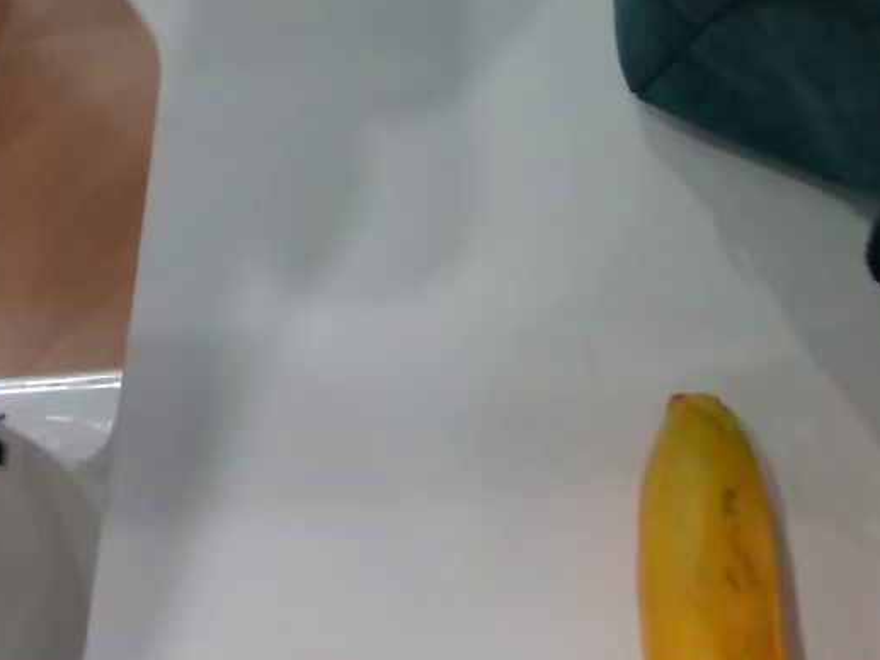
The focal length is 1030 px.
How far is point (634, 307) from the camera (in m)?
0.307
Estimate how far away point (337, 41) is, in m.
0.354
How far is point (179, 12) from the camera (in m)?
0.365
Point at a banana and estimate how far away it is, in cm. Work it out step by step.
Location: (708, 567)
Opposite edges: (639, 558), (773, 545)
Size in pixels = sqrt((773 - 639)^2 + (558 - 545)^2) = 135 px
Actual size ≈ 3.3 cm
Depth = focal length * actual size / size in pixels = 1030 * 3.3 / 135 = 25.2 cm
